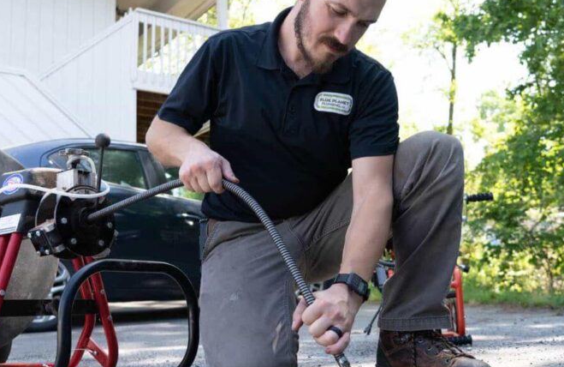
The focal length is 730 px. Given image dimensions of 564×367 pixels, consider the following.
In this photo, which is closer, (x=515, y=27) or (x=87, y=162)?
(x=87, y=162)

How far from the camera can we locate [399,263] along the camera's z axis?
2285mm

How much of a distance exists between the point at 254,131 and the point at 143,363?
4.72ft

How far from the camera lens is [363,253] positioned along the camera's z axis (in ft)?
6.46

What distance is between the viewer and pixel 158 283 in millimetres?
5492

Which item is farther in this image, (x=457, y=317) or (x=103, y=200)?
(x=457, y=317)

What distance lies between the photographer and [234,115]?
2337 millimetres

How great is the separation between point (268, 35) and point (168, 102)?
1.32 ft

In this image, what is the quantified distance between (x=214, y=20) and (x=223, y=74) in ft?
60.4

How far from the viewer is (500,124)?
61.5 ft

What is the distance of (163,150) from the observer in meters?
2.21

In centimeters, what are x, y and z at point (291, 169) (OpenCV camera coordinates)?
(3, -5, 236)

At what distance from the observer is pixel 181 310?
21.7 ft

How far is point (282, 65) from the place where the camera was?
7.68 feet

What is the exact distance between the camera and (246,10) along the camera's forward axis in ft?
67.7

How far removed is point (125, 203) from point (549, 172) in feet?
22.9

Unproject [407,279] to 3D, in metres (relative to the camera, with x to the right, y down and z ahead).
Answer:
(0.39, 0.30, 2.25)

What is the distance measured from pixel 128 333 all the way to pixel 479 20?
5207 millimetres

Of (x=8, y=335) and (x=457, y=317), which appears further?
(x=457, y=317)

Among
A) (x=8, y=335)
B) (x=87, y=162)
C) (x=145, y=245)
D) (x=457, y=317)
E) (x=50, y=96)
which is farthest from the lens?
(x=50, y=96)

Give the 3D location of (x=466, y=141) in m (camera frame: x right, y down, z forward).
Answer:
(5.51, -1.27, 21.68)

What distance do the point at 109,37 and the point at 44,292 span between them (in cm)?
660

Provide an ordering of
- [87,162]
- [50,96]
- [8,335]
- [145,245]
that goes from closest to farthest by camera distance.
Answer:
[87,162] < [8,335] < [145,245] < [50,96]
